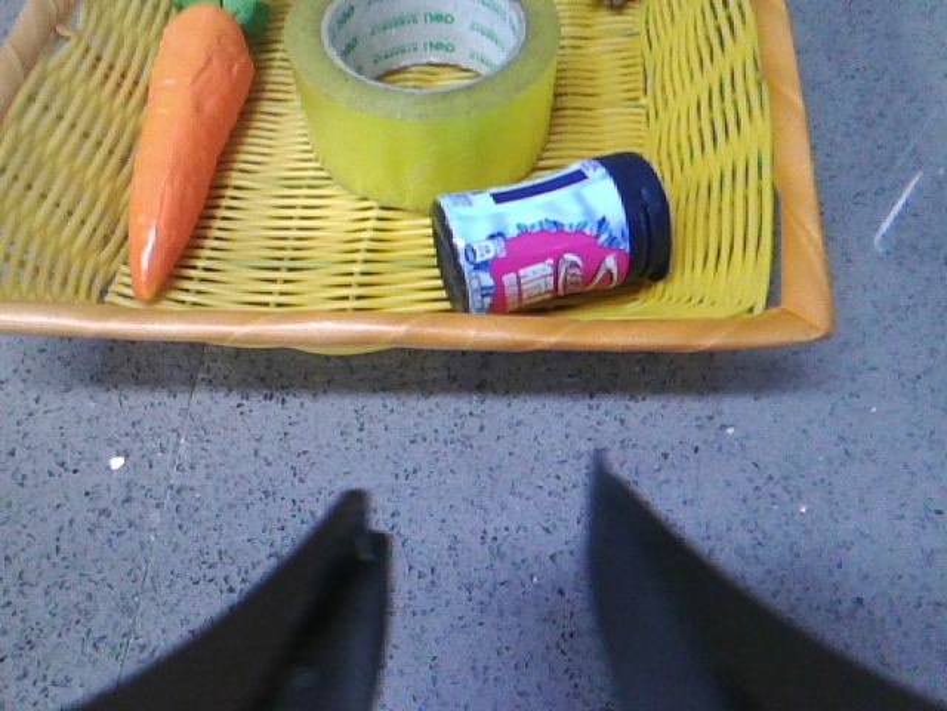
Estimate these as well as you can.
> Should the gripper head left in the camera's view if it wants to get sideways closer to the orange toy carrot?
Yes.
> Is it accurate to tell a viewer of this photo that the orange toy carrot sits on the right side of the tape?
No.
